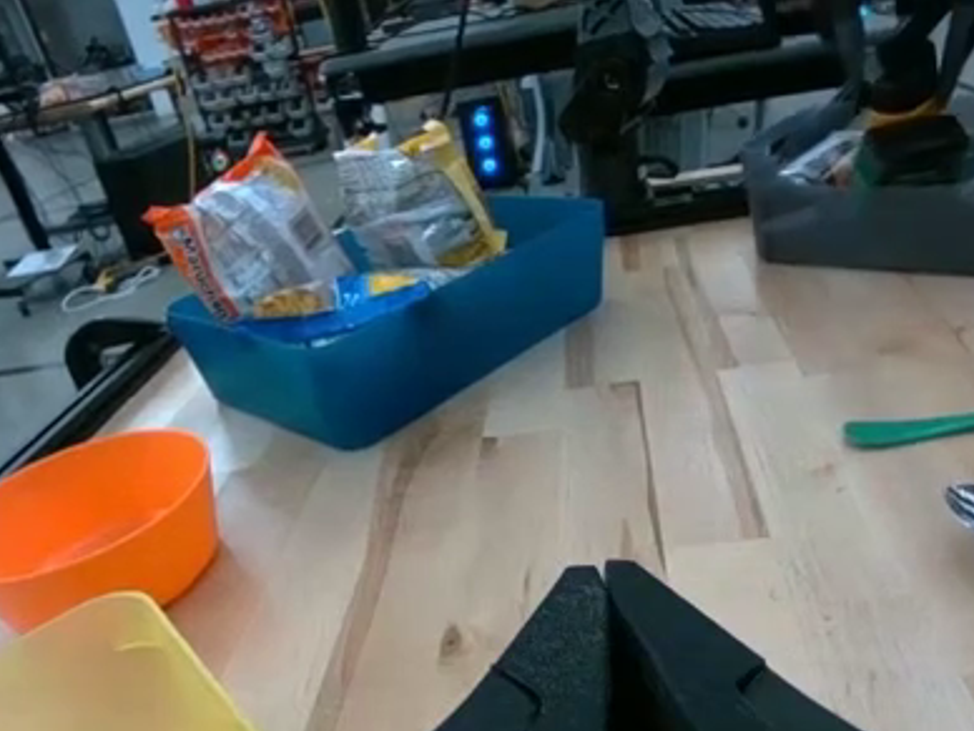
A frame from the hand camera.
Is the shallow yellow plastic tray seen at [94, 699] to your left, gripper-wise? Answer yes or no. yes
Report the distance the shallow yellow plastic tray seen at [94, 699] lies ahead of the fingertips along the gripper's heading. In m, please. Still 0.121 metres.
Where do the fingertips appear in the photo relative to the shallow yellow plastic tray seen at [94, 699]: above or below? The fingertips appear above the shallow yellow plastic tray seen at [94, 699] in the photo.
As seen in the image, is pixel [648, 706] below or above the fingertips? In the image, pixel [648, 706] is below the fingertips.
